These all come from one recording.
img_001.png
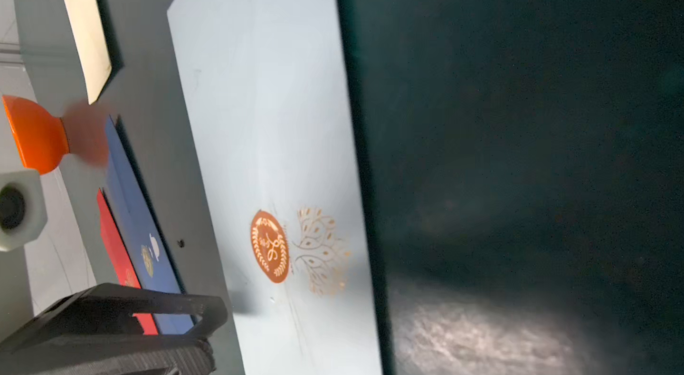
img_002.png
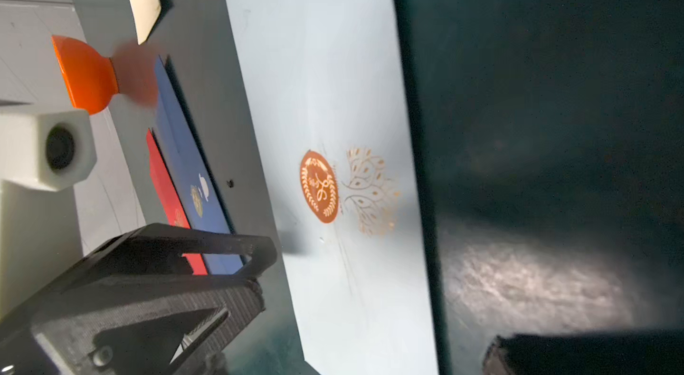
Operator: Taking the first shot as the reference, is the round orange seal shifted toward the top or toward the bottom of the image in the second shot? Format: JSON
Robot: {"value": "toward the top"}
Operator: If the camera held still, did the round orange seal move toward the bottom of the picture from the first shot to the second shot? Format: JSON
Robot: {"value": "no"}
